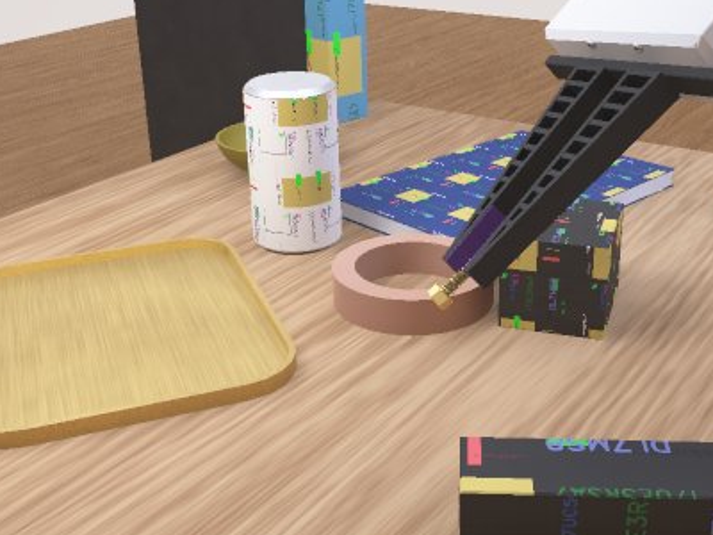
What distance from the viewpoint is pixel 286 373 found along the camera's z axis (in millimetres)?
576

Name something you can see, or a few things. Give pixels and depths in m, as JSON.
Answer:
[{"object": "tray", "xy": [111, 341], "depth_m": 0.624}, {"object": "box", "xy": [567, 273], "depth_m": 0.601}]

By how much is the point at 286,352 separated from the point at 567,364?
16.4 cm

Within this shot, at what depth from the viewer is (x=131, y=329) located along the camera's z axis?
25.14 inches

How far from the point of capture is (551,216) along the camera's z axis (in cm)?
43.1

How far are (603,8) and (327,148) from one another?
0.29m

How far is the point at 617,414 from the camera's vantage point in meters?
0.54

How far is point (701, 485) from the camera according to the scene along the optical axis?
1.383ft

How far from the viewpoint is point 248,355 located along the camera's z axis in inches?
23.72

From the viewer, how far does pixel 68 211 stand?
841mm

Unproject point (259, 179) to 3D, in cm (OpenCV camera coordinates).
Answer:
(-6.9, -6.3, 72.5)

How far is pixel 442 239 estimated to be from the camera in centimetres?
69.9

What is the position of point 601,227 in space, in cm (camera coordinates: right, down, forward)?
(14.8, -2.4, 61.4)
